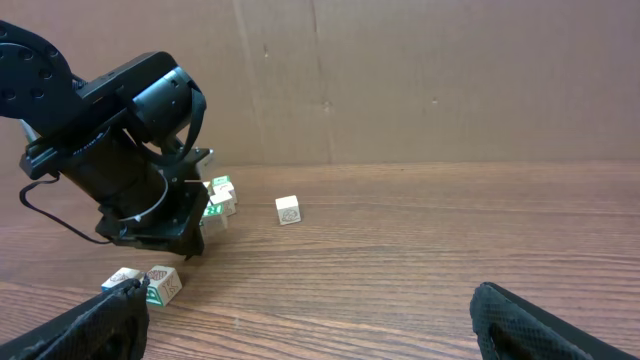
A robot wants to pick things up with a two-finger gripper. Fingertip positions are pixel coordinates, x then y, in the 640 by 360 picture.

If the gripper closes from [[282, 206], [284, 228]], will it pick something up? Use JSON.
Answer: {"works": true}

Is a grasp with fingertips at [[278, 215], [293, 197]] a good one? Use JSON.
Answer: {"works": false, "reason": "finger_hits_object"}

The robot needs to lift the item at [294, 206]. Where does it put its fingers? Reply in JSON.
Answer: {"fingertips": [[272, 219], [305, 212]]}

